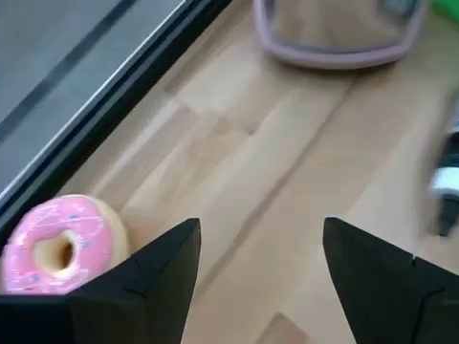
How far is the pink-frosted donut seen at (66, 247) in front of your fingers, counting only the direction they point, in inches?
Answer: 2.9 inches
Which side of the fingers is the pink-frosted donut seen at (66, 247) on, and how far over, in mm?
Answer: 120 millimeters to the left
